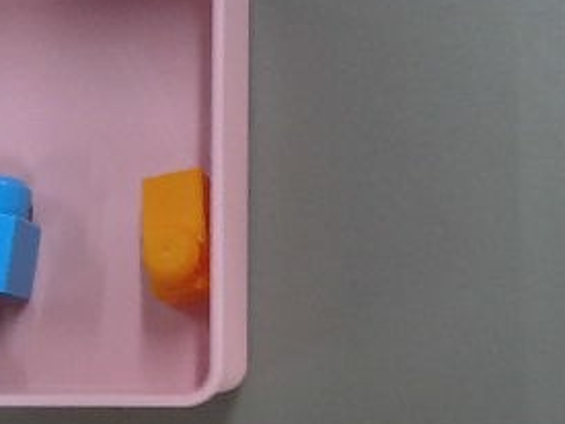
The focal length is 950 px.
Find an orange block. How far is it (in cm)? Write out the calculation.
Location: (173, 241)
Opposite edges: (175, 173), (175, 305)
Span in the image = 305 − 173 = 132 px
Actual span ≈ 6.5 cm
Distance from the camera = focal length × actual span / span in the image = 950 × 6.5 / 132 = 46.8 cm
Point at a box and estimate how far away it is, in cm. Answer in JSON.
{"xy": [27, 15], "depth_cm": 51.3}
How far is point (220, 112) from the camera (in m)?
0.386
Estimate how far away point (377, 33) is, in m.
0.488
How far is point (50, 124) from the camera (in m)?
0.502
